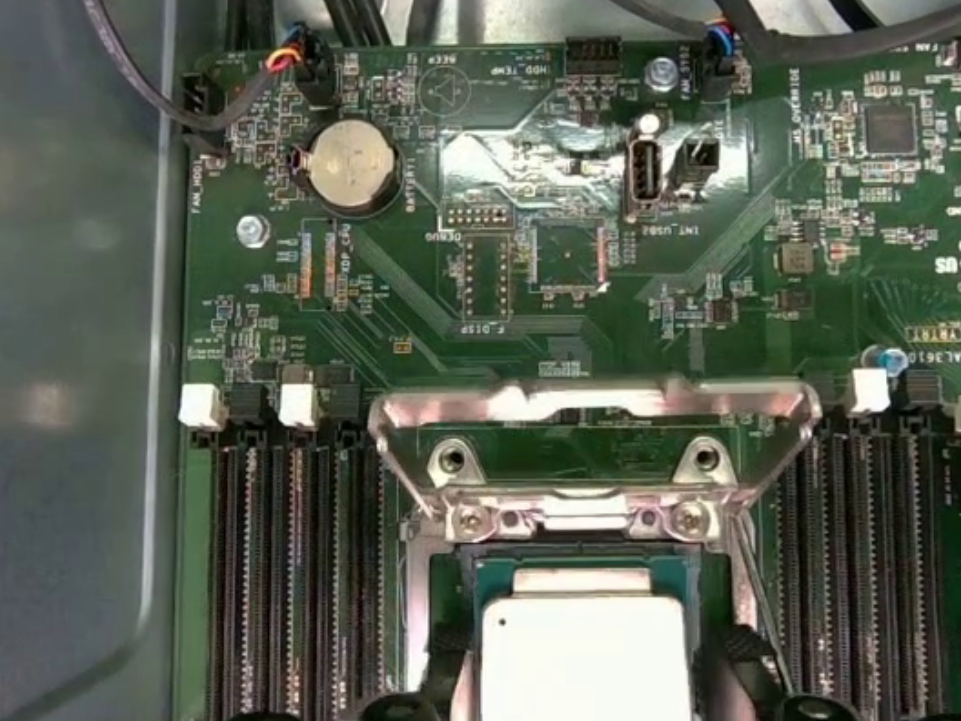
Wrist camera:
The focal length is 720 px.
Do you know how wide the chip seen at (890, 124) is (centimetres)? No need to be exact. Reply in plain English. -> The chip seen at (890, 124) has a width of 1 centimetre.
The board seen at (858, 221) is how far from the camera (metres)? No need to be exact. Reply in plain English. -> From where the picture was taken, the board seen at (858, 221) is about 0.16 metres away.
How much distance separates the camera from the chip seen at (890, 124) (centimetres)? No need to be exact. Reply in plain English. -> The chip seen at (890, 124) sits 16 centimetres from the camera.
